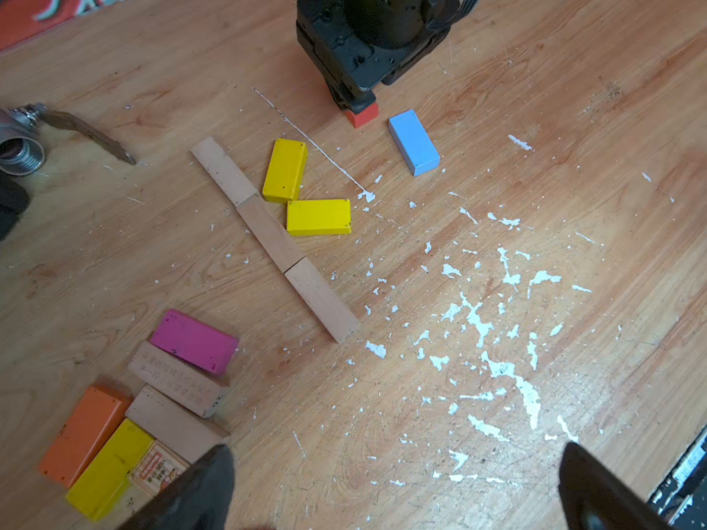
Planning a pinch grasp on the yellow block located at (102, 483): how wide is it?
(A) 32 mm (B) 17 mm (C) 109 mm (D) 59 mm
A
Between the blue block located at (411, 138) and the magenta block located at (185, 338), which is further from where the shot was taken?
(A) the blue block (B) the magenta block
A
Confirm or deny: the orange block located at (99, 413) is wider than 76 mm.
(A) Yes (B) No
B
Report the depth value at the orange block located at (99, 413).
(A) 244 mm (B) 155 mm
A
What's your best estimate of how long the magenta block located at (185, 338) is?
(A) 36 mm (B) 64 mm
B
